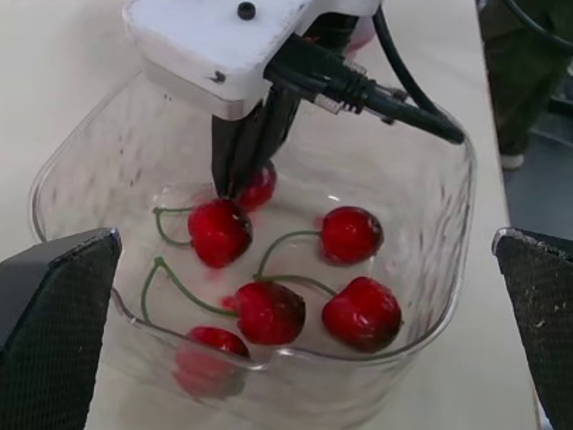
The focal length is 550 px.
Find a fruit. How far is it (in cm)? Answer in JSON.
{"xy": [351, 236], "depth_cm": 26.0}
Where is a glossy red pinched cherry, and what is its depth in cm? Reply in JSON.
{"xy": [361, 316], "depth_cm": 22.7}
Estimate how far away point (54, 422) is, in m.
0.071
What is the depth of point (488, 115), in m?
0.368
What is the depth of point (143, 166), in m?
0.296
